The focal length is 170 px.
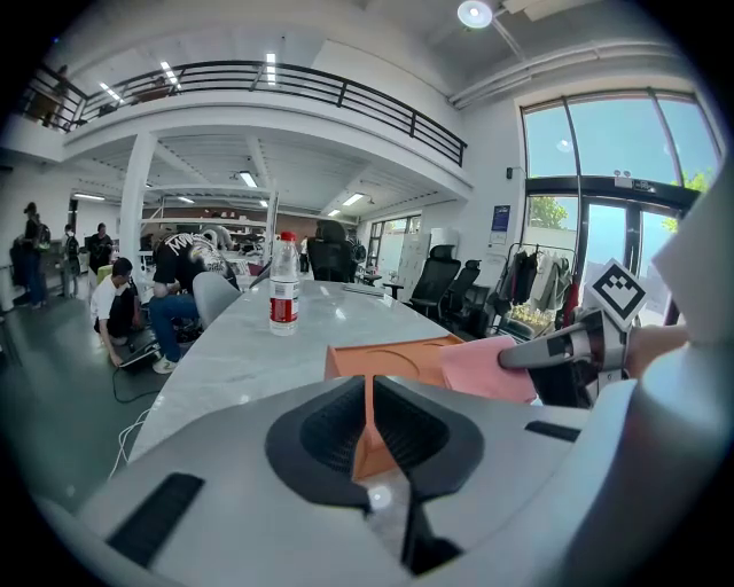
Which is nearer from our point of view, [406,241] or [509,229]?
[509,229]

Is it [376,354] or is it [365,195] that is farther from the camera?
[365,195]

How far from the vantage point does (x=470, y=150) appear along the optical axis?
262.4 cm

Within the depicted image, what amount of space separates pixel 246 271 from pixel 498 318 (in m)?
4.601

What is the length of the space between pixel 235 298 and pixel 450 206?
4.004 metres

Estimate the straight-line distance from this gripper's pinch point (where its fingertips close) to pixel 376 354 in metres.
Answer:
0.133

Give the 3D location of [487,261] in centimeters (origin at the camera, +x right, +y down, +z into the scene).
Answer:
(209.2, -53.0, 260.6)

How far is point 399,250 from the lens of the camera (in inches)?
185.49

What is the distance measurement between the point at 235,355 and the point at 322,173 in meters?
4.122

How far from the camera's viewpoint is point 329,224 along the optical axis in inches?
51.06

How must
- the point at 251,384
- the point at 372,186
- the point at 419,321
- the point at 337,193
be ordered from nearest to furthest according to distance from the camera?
the point at 251,384, the point at 419,321, the point at 372,186, the point at 337,193

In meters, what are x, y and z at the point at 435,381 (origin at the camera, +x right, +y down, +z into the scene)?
(0.087, 0.112, 0.196)

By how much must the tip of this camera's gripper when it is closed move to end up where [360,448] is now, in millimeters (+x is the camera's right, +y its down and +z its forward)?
(-13, 74, 3)

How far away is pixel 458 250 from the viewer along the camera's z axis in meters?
3.169

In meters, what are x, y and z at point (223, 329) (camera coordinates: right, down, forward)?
(-0.327, 0.085, 0.324)

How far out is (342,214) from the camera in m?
5.330

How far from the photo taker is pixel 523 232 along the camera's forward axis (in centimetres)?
215.5

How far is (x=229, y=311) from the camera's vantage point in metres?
0.420

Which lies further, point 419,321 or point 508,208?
point 508,208

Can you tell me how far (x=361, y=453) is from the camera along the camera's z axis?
11.0 cm

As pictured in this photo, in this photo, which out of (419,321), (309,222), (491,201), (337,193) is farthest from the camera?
(309,222)

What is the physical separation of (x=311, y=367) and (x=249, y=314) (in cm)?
28.0

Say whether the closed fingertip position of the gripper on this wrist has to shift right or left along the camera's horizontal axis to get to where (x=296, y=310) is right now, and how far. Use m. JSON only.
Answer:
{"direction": "left", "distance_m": 0.165}

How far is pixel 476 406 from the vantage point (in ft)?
0.199

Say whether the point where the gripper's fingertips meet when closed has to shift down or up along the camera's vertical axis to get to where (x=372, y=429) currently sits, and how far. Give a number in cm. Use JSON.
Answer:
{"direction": "down", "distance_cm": 5.9}

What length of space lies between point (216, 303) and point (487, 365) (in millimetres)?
794

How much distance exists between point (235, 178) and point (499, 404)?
466.4 cm
